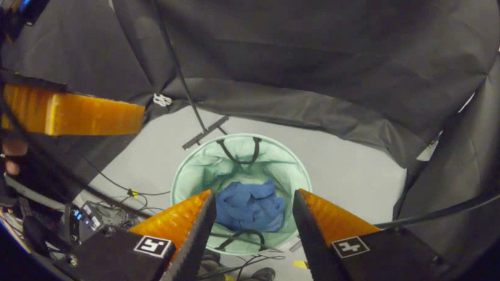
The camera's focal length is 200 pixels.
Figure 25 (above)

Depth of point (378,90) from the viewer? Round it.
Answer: 27 inches.
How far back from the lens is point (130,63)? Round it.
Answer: 29 inches.
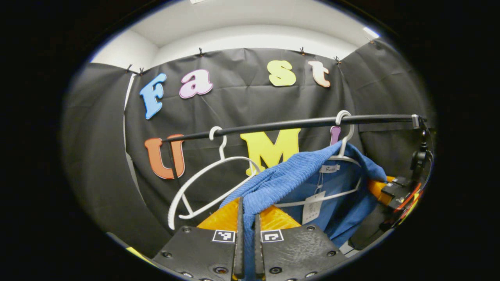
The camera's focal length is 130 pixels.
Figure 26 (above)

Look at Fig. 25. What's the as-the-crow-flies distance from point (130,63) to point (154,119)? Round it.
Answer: 21 inches.
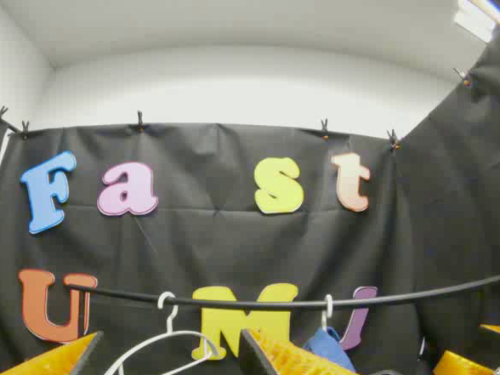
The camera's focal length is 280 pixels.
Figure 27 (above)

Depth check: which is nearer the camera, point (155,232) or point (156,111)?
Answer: Point (155,232).
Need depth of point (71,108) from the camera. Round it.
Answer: 58 inches.
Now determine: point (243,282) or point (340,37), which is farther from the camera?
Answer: Point (340,37).
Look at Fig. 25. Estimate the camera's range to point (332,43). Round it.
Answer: 24 inches.
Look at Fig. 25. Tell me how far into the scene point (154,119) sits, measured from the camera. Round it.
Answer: 48 inches.
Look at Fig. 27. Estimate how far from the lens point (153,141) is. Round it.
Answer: 35 inches.
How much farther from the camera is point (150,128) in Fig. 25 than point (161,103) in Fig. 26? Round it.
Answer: 24 inches.
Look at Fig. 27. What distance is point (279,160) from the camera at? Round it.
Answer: 37 inches.
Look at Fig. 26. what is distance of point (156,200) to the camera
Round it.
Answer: 25 inches.
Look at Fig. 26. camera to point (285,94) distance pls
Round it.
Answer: 25 inches.
